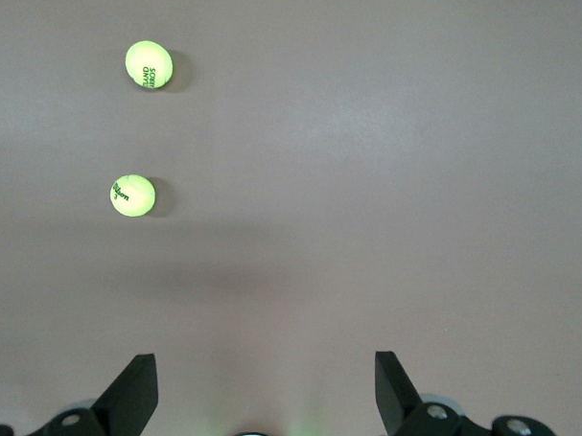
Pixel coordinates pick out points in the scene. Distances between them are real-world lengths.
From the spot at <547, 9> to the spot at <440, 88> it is 8.0 inches.
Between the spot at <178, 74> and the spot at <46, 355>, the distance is 22.3 inches.
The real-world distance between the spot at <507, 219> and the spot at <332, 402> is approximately 18.1 inches.
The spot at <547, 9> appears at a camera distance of 23.4 inches.
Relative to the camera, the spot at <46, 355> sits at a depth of 26.7 inches.
